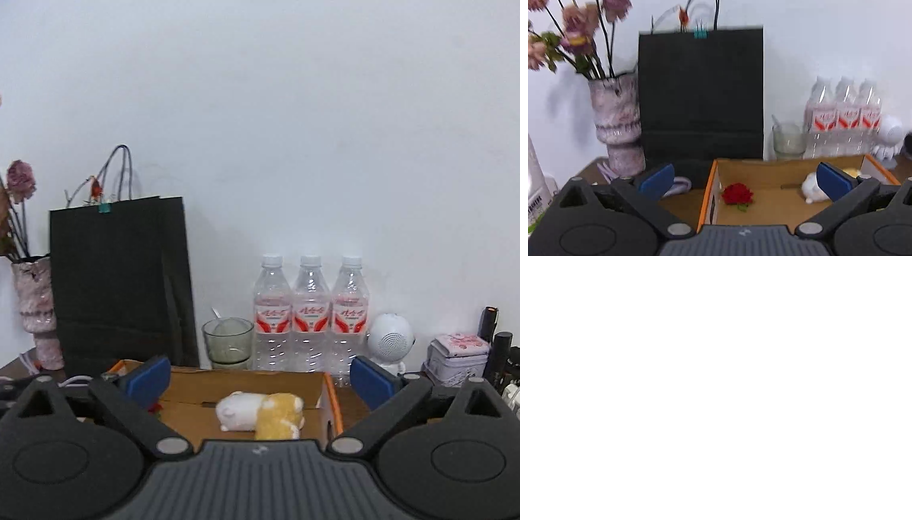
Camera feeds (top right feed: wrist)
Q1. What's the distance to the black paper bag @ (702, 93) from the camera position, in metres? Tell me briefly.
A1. The black paper bag @ (702, 93) appears at a camera distance of 0.412 m.

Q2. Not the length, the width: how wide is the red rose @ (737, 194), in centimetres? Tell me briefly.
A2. To fit around the red rose @ (737, 194), the fingers should spread 5.8 cm.

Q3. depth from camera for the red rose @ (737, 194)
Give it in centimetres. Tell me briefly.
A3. The red rose @ (737, 194) has a depth from the camera of 39.0 cm.

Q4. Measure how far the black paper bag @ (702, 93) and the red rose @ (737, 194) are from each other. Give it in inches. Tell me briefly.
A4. As the crow flies, the black paper bag @ (702, 93) to the red rose @ (737, 194) is 7.7 in.

